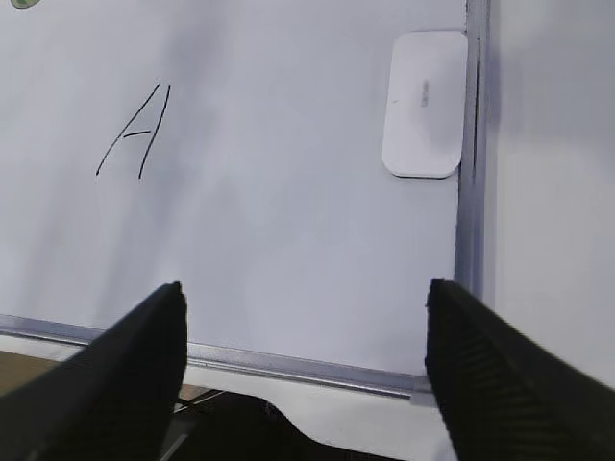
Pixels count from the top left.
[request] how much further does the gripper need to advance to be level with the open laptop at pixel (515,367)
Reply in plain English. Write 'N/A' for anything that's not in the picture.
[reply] N/A
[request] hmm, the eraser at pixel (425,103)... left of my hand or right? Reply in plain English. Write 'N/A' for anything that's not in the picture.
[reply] Pretty sure it's right.
